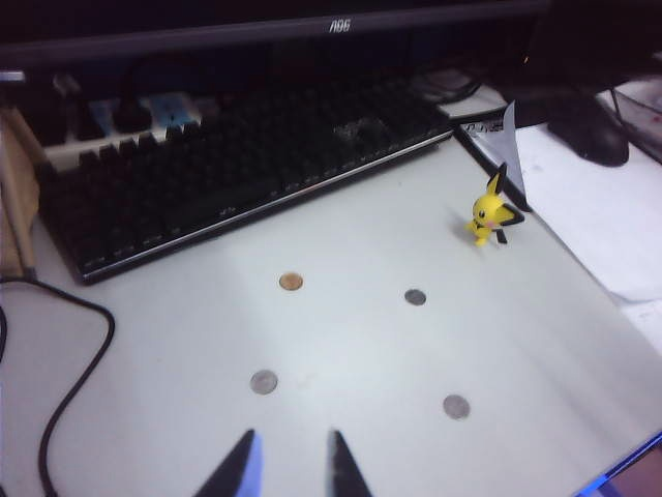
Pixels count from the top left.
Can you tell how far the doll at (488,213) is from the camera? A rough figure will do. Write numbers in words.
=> Seventeen inches.
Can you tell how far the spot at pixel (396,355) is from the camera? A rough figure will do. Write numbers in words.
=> Fourteen inches.
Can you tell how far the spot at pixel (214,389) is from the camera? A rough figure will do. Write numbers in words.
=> Thirteen inches.
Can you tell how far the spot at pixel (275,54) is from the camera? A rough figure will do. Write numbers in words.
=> Twenty-two inches.
